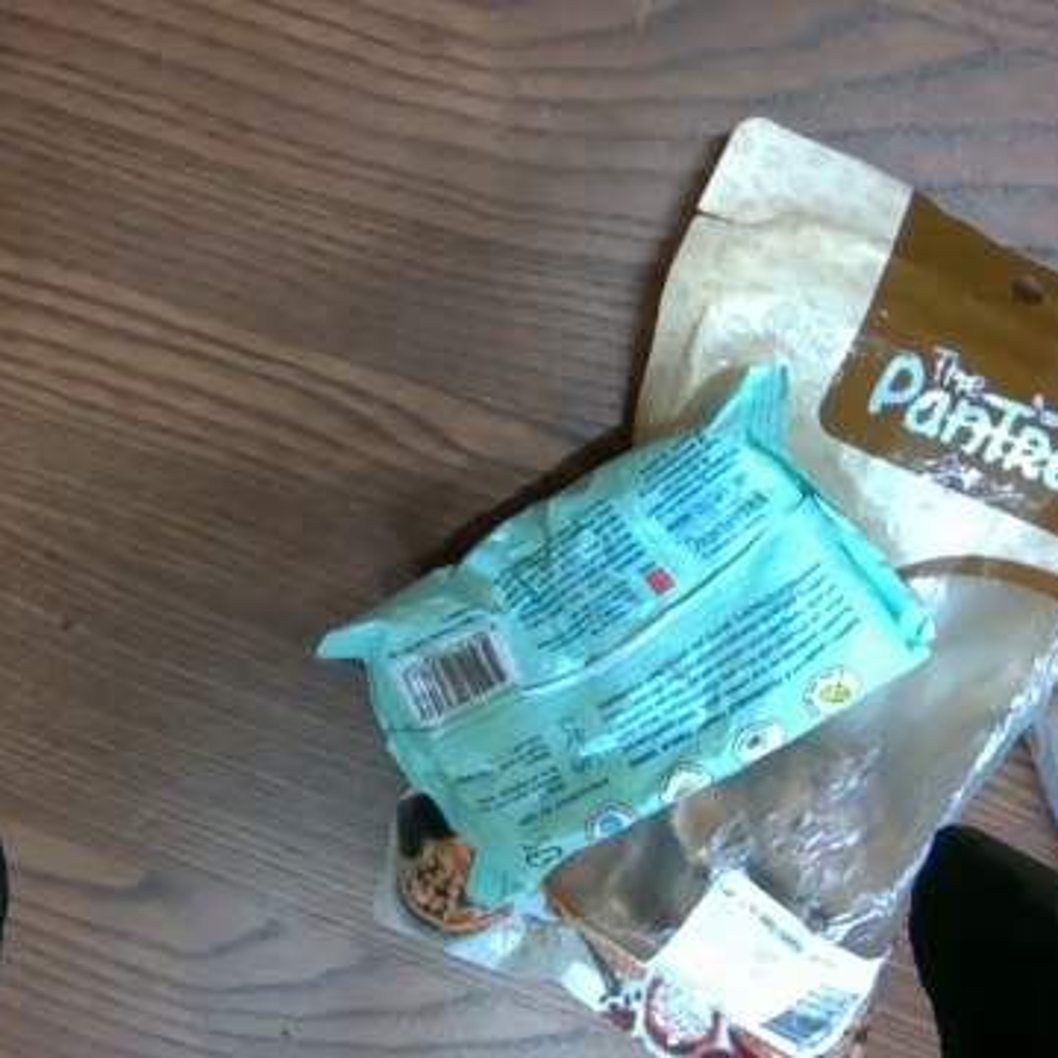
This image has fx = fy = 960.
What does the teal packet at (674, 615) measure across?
About 7.3 centimeters across.
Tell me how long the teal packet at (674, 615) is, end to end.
11.5 centimeters, roughly.
